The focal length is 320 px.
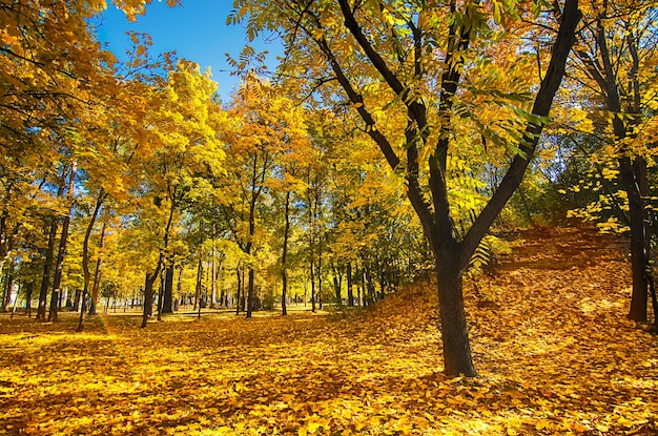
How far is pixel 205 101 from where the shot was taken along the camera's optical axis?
48.7 ft

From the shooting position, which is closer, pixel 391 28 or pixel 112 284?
pixel 391 28

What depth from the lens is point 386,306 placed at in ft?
35.9

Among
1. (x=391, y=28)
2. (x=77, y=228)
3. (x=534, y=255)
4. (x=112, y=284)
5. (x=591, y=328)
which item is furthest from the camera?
(x=112, y=284)

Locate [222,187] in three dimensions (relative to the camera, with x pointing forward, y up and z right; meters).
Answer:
(17.00, 1.63, -5.72)

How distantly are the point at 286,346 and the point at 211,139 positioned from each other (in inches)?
346

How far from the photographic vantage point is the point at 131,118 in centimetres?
466

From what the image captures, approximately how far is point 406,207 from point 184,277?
37252 mm

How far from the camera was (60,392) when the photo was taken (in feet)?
14.7

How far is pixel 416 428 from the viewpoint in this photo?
10.3ft

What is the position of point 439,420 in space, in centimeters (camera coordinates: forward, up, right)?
(325, -208, 114)

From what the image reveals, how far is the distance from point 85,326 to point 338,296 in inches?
410

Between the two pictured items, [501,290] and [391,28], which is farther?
[501,290]

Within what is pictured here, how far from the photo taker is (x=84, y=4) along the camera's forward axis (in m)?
3.98

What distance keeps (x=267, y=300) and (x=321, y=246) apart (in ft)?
36.7

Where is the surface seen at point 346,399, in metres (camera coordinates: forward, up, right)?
(3.88, -2.23, 0.21)

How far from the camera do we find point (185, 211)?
67.6ft

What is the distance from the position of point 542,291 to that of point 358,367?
6.85 m

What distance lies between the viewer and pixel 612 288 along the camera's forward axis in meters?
8.70

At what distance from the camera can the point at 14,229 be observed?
1323cm

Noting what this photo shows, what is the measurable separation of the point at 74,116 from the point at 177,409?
432 cm

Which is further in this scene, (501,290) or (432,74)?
(501,290)

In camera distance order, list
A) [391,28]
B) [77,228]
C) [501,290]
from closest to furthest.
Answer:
1. [391,28]
2. [501,290]
3. [77,228]
